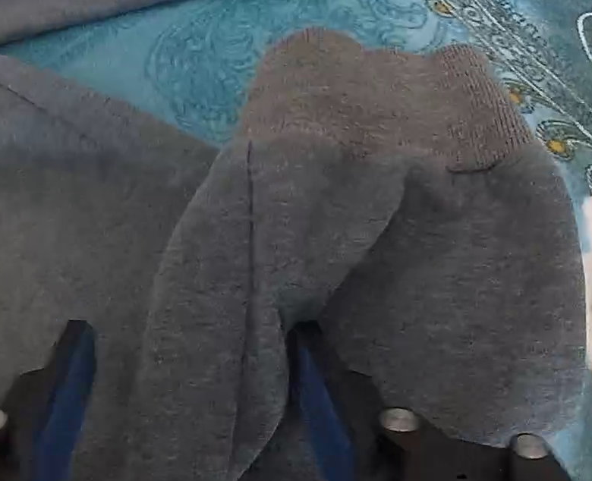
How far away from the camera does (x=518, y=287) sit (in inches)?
4.68

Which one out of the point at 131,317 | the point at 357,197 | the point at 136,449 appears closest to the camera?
the point at 136,449

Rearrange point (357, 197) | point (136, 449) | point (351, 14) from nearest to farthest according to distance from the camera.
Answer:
point (136, 449), point (357, 197), point (351, 14)

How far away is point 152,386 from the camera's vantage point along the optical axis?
9.6cm

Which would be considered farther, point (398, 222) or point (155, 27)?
point (155, 27)

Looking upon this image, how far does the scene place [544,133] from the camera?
175mm

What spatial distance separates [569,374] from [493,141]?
2.72 inches

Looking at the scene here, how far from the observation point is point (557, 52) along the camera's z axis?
0.198m

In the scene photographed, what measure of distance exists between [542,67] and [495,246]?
0.127 m

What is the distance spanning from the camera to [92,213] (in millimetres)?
147

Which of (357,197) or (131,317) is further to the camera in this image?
(131,317)

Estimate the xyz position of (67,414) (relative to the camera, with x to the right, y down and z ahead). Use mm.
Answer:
(-44, 36, 81)

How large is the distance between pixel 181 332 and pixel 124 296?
0.155 feet

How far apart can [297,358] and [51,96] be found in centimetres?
13.0

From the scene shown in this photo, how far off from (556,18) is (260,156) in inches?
8.43

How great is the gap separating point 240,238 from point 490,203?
7.2cm

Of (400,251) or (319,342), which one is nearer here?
(319,342)

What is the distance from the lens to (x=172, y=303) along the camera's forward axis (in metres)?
0.101

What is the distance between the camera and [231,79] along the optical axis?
0.189 m

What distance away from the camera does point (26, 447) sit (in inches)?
2.44

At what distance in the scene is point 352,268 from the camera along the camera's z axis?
0.371 feet

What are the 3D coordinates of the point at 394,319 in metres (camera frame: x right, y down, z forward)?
(0.027, 0.021, 0.124)

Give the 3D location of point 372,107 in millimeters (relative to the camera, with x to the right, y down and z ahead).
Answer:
(23, -37, 127)
